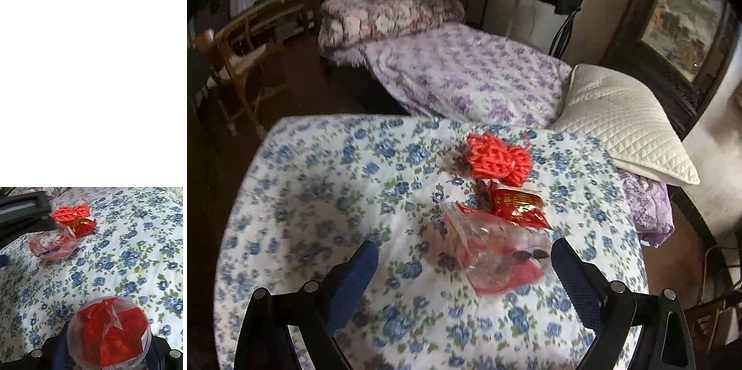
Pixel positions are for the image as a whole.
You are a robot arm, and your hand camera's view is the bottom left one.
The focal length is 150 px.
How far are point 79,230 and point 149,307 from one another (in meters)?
0.16

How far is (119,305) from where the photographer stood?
100mm

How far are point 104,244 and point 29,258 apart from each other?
0.16 m

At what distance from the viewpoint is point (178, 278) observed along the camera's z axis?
5.32 inches

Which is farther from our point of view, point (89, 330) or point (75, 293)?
point (75, 293)

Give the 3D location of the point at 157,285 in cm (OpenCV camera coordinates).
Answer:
(6.6, 0.6, 14.3)

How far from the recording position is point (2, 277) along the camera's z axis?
0.991ft

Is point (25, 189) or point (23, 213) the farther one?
point (25, 189)

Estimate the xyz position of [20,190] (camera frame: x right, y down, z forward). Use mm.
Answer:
(-620, -746, 1039)

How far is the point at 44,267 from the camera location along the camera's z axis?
243 millimetres

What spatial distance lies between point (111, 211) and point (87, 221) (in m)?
0.06

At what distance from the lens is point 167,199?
0.21 meters

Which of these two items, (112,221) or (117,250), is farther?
(112,221)

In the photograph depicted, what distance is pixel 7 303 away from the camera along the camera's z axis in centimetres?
24.0

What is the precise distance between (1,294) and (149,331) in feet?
0.93

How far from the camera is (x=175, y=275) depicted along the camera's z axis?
0.14 m

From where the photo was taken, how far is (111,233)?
22.0cm
